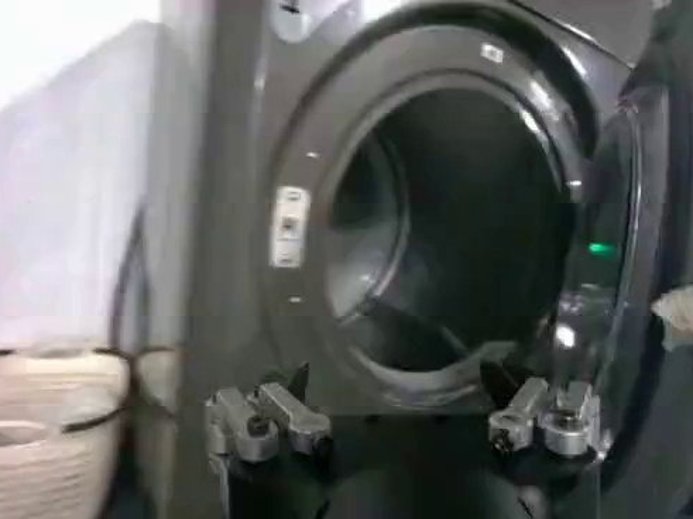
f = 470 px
[INFO] the spot at pixel (321, 191) z distance from camera: 503 mm.
[INFO] the spot at pixel (54, 178) camera range: 862 mm.
[INFO] the spot at pixel (377, 192) depth from viewpoint: 1196 mm.
